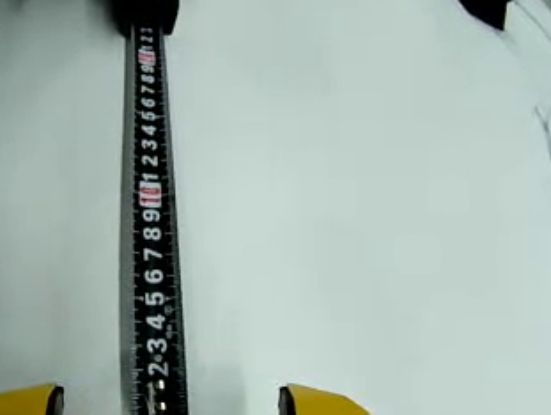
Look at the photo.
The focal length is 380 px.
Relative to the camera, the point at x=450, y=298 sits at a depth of 20.2 centimeters.
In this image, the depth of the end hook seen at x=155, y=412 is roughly 12.7 centimeters.
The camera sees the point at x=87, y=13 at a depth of 21.9 centimeters.
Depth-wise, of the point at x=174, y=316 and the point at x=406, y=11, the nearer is the point at x=174, y=316.
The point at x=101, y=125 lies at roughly 18.5 centimeters from the camera.
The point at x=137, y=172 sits 16.9 centimeters from the camera.
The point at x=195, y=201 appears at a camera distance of 18.2 centimeters.
